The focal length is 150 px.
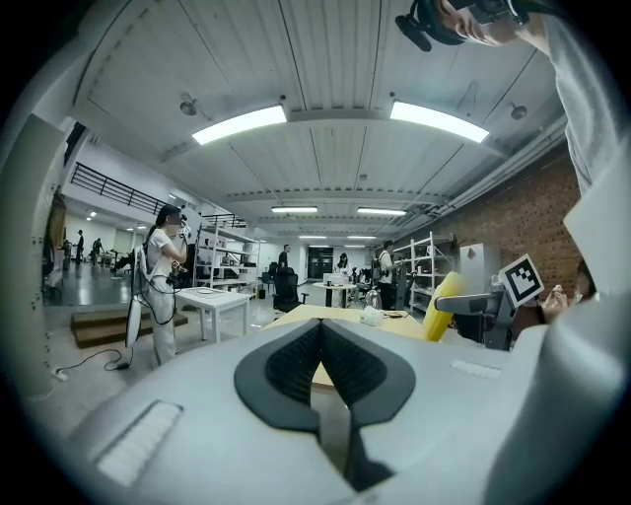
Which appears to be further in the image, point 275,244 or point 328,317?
point 275,244

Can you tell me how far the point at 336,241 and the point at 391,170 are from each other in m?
3.395

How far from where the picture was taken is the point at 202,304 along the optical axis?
1.076m

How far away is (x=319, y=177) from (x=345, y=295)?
2.570 m

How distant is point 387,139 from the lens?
5.512 feet

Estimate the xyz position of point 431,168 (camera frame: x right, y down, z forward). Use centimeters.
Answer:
(202.3, -141.9, 205.1)

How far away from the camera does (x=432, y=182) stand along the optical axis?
2463 millimetres

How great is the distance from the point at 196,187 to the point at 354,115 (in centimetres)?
336.0

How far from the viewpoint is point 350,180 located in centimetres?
279.1

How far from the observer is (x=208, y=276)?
3.414 metres

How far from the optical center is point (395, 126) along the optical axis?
4.136 ft

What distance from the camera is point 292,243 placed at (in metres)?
5.724

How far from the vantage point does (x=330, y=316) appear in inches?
44.04

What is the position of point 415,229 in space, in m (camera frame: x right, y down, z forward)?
(3.458, -0.670, 4.628)

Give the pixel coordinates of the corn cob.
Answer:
(435, 324)

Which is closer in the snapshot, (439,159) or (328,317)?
(328,317)

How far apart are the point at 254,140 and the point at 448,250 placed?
457.5 cm

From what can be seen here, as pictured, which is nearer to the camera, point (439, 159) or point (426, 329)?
point (426, 329)
